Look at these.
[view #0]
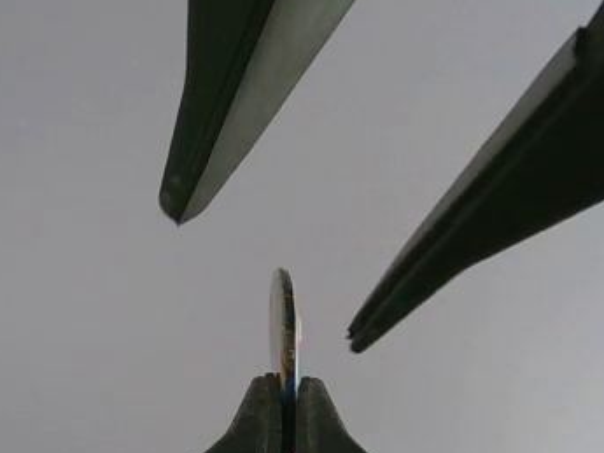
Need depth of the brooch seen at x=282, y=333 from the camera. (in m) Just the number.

0.134

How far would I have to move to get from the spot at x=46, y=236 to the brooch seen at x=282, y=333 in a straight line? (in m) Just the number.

0.528

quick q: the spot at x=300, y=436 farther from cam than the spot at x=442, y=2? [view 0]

No.

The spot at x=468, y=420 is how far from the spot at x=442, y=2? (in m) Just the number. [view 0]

0.439

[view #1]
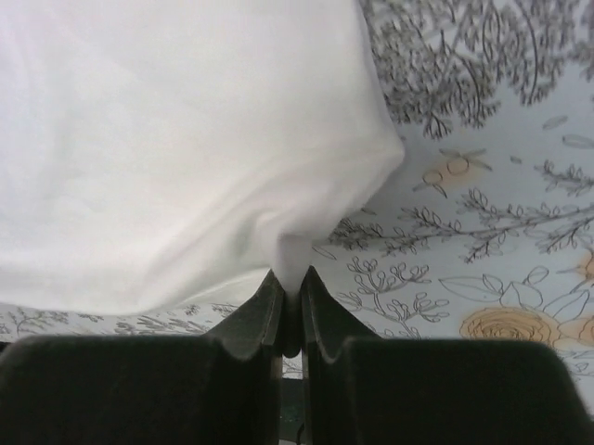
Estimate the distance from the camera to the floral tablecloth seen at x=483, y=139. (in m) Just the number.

0.112

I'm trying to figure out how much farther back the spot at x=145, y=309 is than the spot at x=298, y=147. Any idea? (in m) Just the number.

0.112

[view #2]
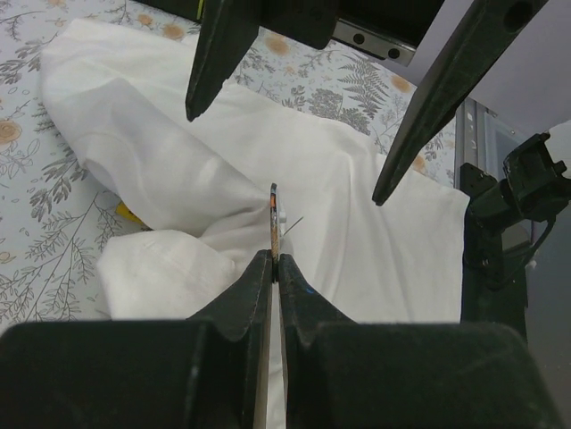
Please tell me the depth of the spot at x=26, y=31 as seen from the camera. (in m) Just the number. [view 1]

0.131

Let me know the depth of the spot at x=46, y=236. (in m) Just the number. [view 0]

0.611

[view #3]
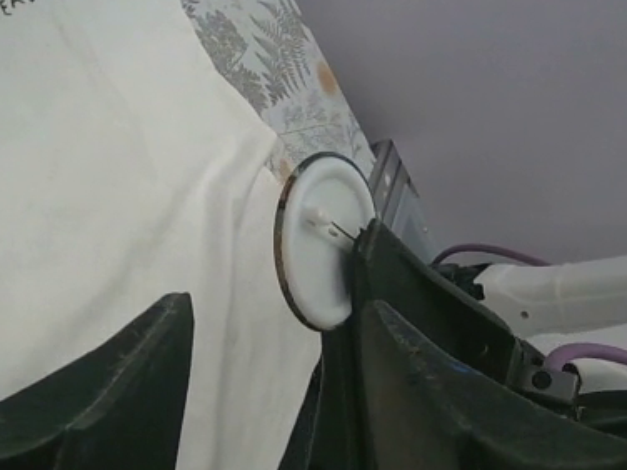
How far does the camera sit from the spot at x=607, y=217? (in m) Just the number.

0.826

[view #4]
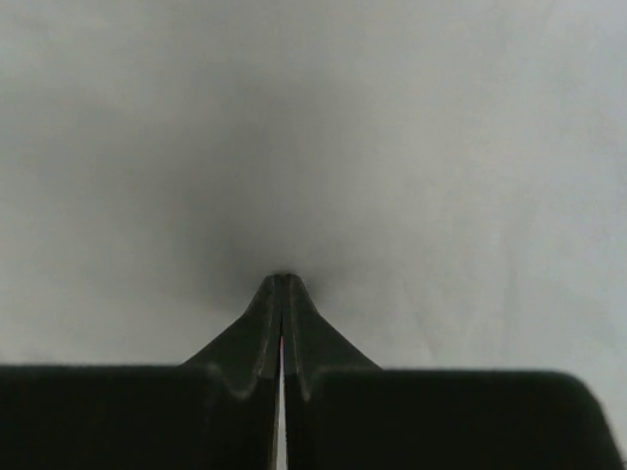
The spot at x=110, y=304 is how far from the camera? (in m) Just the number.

0.152

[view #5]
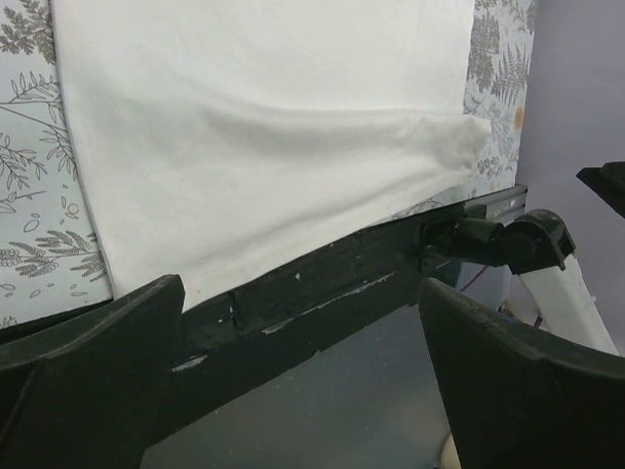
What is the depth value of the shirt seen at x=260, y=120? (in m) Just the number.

0.318

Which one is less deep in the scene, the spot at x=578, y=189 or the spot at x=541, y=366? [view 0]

spot at x=578, y=189

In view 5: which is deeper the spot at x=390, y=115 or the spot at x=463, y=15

spot at x=463, y=15

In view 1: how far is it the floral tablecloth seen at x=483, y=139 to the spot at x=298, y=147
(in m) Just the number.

0.061

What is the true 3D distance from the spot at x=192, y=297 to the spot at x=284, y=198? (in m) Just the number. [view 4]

0.047

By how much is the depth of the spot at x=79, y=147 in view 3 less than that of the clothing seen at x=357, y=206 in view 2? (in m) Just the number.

0.061

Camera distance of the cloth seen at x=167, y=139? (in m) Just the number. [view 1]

0.146

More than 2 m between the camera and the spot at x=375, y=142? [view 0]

No.

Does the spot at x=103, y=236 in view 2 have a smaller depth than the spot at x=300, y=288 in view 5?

Yes.

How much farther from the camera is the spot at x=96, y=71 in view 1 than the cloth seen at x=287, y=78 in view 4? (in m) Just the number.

0.021

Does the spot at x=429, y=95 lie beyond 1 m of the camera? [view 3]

No.

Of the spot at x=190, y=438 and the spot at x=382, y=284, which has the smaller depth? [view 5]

spot at x=190, y=438

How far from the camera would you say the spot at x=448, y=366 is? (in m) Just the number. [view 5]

0.119

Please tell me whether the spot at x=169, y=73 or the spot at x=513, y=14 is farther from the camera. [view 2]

spot at x=169, y=73

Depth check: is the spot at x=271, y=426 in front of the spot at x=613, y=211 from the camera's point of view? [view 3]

Yes.

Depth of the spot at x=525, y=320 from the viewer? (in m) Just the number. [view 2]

0.467

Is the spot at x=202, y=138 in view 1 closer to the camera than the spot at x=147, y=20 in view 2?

Yes.

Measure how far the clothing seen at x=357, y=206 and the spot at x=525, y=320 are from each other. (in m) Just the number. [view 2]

0.279

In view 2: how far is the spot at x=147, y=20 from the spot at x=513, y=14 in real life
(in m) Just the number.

0.484

